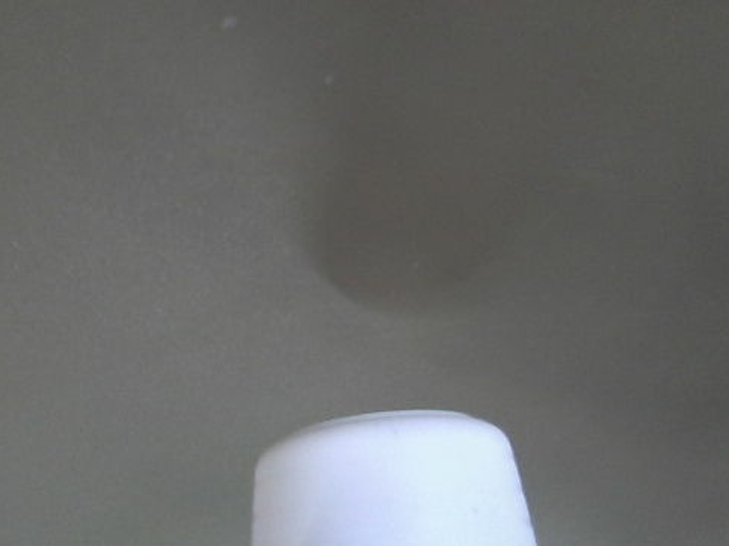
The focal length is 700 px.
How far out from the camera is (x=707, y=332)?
0.206 metres

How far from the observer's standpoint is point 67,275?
182 mm

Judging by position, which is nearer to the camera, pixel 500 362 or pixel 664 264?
pixel 664 264

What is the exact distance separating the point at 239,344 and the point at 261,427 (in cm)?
4.2

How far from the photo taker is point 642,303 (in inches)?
7.72

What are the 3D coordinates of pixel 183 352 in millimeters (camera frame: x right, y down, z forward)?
(-53, 23, 205)

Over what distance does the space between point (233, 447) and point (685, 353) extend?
0.149 metres

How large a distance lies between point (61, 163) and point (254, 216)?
0.148ft

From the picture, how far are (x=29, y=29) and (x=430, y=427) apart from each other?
10.8 centimetres

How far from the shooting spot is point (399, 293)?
190 millimetres

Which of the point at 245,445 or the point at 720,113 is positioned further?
the point at 245,445

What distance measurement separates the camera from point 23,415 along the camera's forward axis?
0.736 feet

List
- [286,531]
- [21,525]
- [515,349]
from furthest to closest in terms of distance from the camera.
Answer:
1. [21,525]
2. [515,349]
3. [286,531]

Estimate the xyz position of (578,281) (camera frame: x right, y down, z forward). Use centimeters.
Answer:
(5.8, 0.2, 18.9)

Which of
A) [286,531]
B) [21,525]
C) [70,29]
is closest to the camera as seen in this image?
[286,531]

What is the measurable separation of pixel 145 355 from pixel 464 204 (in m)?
0.103

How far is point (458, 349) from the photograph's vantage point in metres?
0.207

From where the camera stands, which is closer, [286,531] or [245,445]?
[286,531]

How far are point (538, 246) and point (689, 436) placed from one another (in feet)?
0.370

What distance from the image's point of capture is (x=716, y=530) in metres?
0.294

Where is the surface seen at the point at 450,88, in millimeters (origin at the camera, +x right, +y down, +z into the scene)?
(18, -39, 149)

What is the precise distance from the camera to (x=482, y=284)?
0.189m

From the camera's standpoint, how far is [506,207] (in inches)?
6.74
